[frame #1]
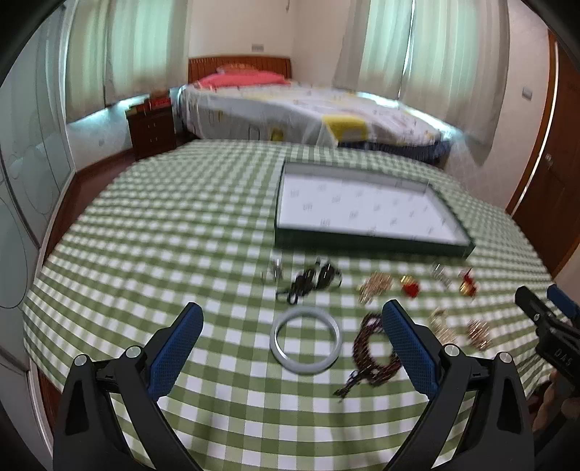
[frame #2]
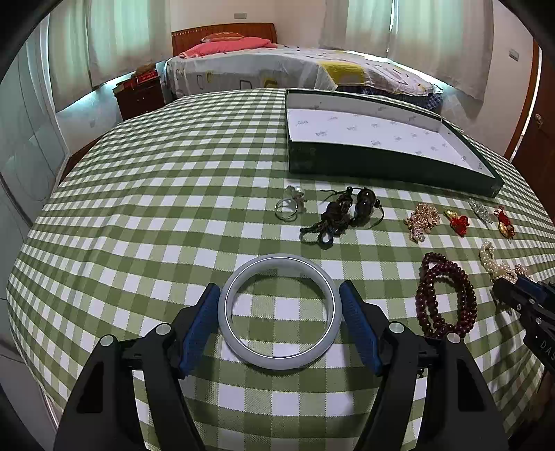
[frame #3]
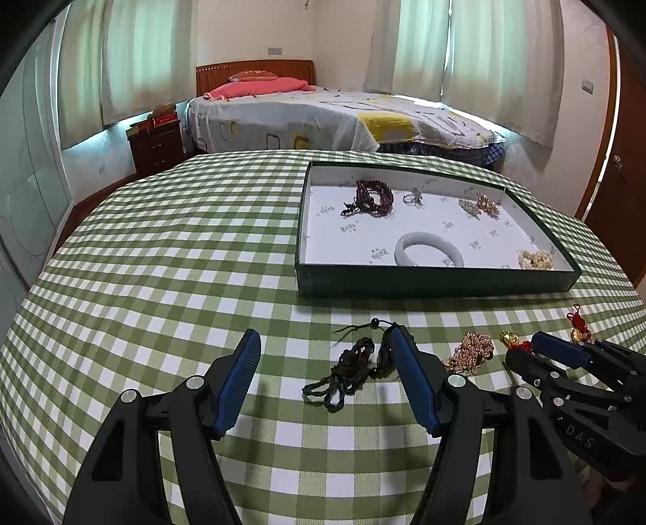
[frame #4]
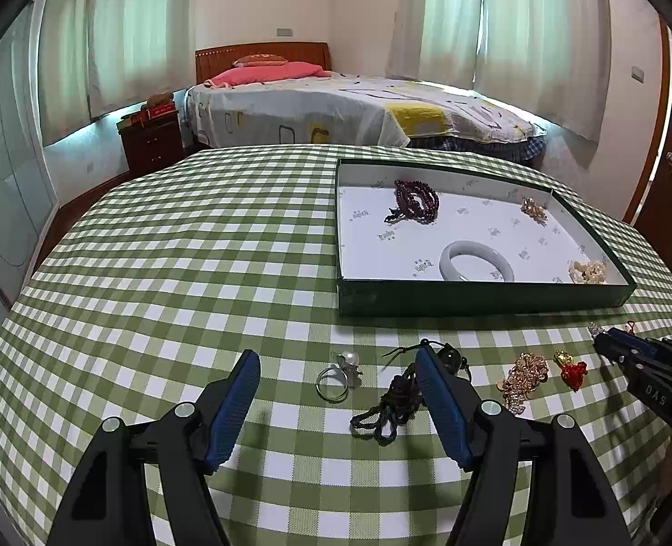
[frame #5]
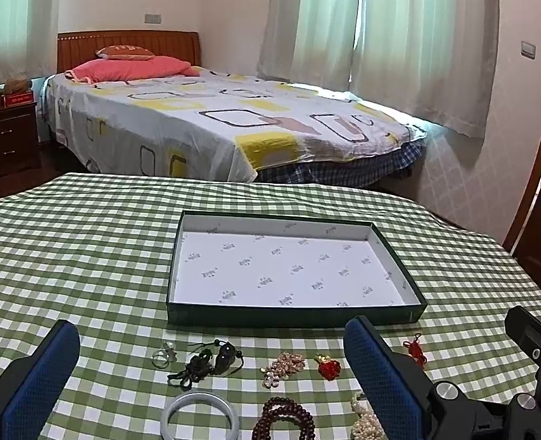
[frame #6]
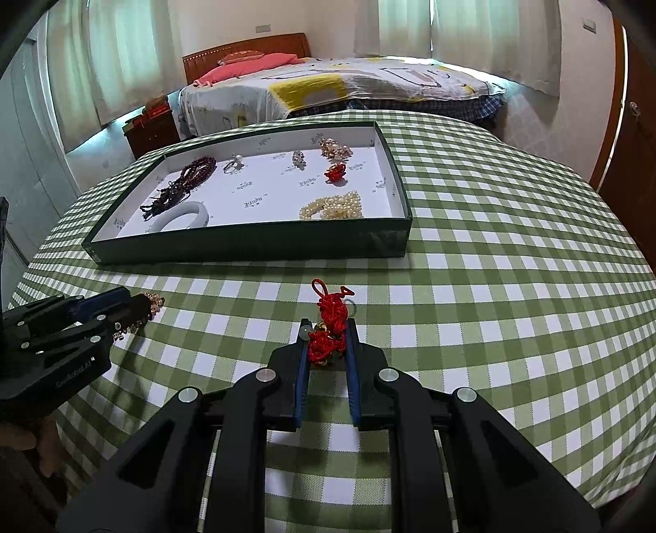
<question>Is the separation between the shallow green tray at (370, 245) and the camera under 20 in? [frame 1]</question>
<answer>Yes.</answer>
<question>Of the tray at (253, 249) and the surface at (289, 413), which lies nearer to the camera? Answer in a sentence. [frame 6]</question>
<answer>The surface at (289, 413) is nearer.</answer>
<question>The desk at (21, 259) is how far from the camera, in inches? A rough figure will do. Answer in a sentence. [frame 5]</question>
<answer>The desk at (21, 259) sits about 15 in away.</answer>
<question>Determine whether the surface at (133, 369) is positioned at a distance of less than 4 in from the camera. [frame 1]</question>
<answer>Yes.</answer>
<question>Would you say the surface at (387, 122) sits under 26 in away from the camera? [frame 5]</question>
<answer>No.</answer>
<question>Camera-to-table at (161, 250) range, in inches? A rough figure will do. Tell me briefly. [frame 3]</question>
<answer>Estimated at 9 in.</answer>
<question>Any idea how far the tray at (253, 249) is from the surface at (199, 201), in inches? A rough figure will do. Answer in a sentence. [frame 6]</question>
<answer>I'd say 5 in.</answer>
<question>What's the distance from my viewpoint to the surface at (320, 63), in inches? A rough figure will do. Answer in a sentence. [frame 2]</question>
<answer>The depth is 19 in.</answer>
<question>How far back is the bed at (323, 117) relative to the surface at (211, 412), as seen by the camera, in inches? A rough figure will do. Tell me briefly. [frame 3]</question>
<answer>Around 21 in deeper.</answer>
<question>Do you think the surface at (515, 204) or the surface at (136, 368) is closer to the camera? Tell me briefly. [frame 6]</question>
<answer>the surface at (136, 368)</answer>
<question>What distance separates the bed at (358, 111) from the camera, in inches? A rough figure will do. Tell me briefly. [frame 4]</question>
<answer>Depth: 23 in.</answer>
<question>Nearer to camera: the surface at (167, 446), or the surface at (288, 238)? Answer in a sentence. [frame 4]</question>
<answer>The surface at (167, 446) is nearer.</answer>
